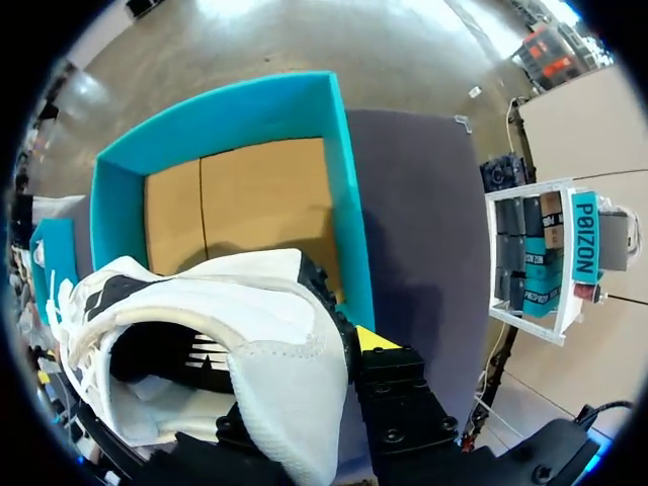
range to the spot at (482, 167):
1.156 metres
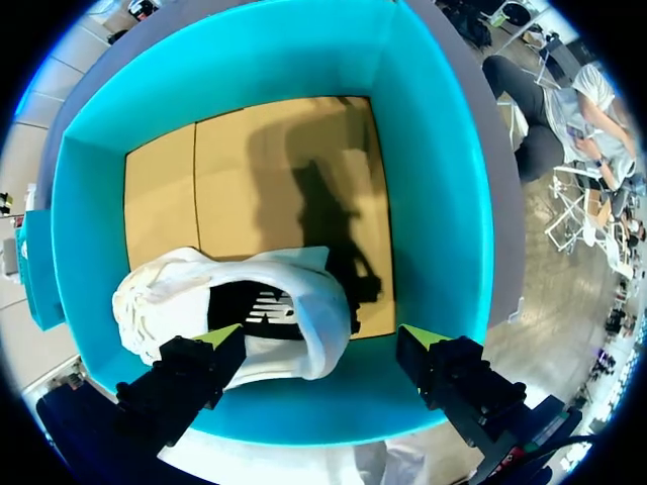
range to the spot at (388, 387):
0.133 metres
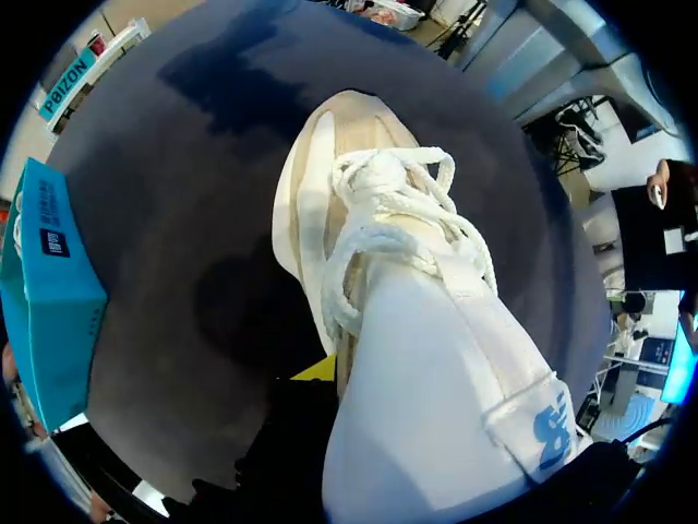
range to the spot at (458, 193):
0.245 metres
